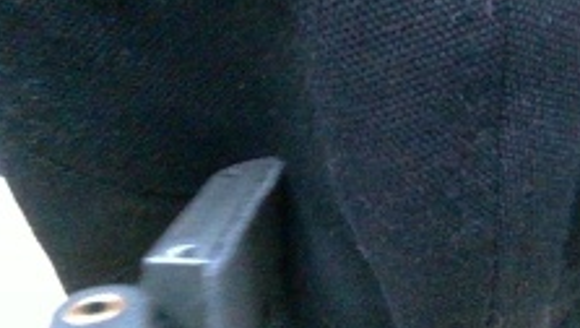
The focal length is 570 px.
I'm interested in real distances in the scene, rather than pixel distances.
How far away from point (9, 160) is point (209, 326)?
0.047 metres

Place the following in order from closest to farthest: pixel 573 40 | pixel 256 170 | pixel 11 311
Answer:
pixel 573 40 → pixel 256 170 → pixel 11 311

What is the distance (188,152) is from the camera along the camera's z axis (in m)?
0.094

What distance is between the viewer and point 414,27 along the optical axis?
0.066 m

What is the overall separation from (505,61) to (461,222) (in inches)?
0.87

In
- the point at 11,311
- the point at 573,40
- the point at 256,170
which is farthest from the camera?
the point at 11,311

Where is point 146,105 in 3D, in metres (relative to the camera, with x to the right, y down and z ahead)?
(-0.021, -0.009, 0.089)

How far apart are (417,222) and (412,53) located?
2.3 cm

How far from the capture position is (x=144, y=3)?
0.312 ft

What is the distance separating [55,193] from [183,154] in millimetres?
22

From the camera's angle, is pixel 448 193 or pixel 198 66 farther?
pixel 198 66

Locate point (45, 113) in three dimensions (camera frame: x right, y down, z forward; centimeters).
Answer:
(-3.5, -0.8, 9.0)

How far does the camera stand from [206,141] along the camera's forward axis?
0.305ft

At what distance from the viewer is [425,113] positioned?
0.070 m

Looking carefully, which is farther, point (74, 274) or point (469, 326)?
point (74, 274)

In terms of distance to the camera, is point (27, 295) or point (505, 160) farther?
point (27, 295)

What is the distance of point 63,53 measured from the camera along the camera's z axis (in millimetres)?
84

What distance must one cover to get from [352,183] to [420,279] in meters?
0.017

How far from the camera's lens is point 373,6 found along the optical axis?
66 mm

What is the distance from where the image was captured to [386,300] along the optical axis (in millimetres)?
85

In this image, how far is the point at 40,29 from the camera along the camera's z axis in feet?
0.271

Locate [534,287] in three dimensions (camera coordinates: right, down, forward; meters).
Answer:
(0.037, 0.019, 0.081)

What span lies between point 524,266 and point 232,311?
0.135ft
